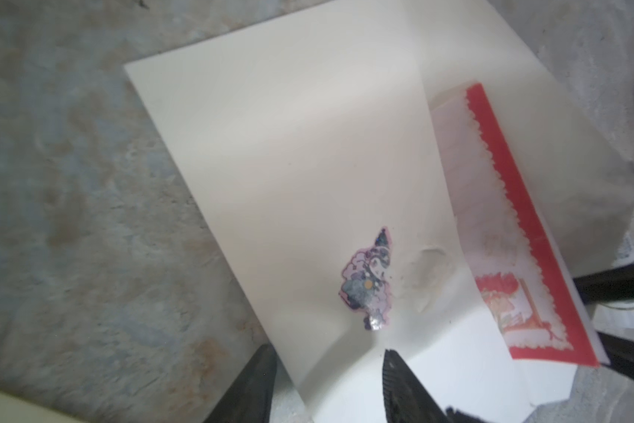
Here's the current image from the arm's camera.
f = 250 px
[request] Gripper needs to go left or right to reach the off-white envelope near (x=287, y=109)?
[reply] That's left.
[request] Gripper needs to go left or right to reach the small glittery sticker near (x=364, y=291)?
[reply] That's right.
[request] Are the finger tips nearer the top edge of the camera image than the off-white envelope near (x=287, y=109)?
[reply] No.
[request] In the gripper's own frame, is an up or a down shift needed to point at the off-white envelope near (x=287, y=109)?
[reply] The gripper should go up.
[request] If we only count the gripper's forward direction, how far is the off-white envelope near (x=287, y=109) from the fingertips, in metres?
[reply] Close to 0.039 metres.
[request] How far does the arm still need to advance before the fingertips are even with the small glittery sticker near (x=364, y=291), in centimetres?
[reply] That'd be 2.0 centimetres.
